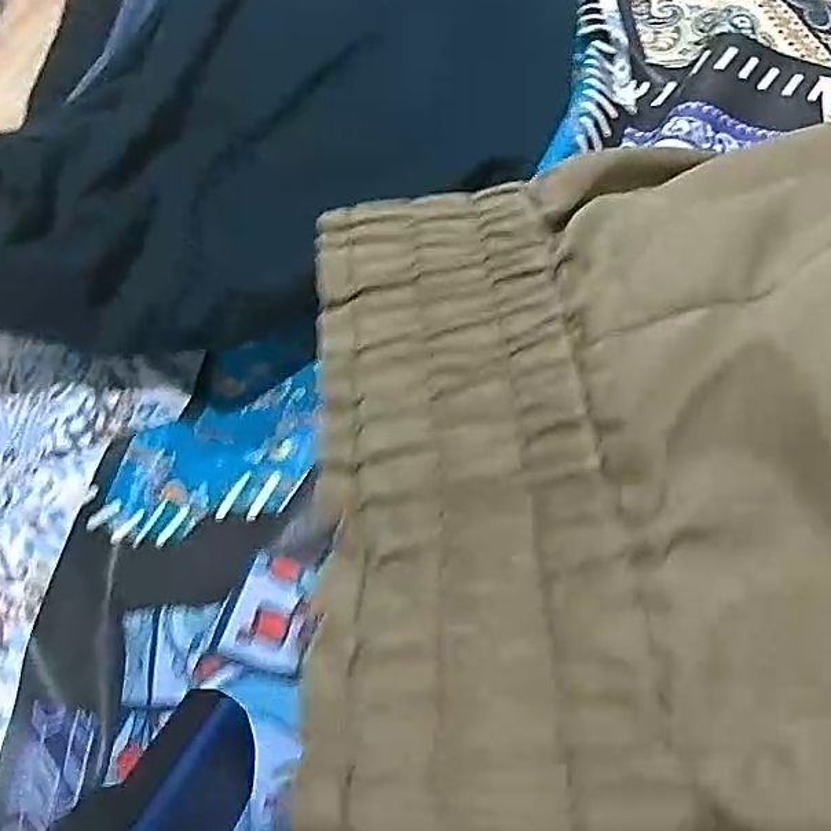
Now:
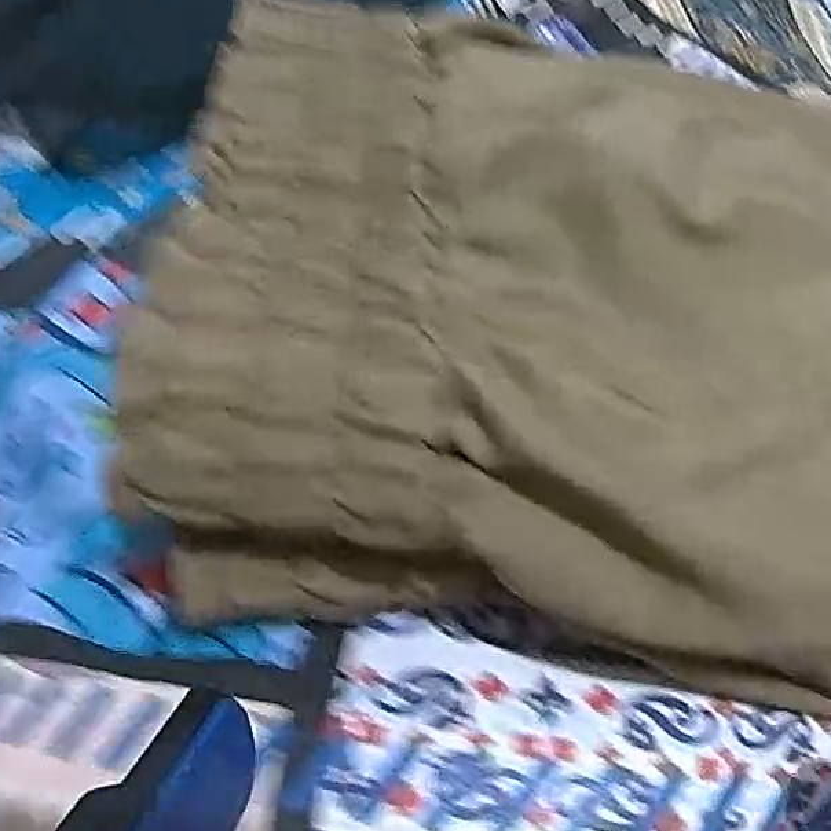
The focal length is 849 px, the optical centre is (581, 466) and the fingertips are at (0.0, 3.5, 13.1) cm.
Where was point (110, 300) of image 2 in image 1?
[284, 607]
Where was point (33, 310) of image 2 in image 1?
[213, 612]
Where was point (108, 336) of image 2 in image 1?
[290, 655]
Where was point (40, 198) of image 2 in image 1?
[191, 455]
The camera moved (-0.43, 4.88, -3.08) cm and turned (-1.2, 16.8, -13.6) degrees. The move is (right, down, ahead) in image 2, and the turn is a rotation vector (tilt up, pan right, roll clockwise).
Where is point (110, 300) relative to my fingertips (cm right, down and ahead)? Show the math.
In image 1: (284, 607)
Lens distortion: too large to triangulate
Depth ≈ 18.4 cm
Right of the camera ≈ -11.7 cm
Down from the camera ≈ -4.1 cm
From the fingertips = (right, down, depth) - fingertips = (-11.7, -4.1, 18.4) - (0.0, 3.5, 13.1) = (-11.7, -7.6, 5.3) cm
Between the fingers? no
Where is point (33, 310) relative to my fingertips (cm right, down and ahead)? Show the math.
In image 1: (213, 612)
Lens distortion: too large to triangulate
Depth ≈ 18.2 cm
Right of the camera ≈ -14.1 cm
Down from the camera ≈ -4.0 cm
From the fingertips = (right, down, depth) - fingertips = (-14.1, -4.0, 18.2) - (0.0, 3.5, 13.1) = (-14.1, -7.5, 5.1) cm
Between the fingers? no
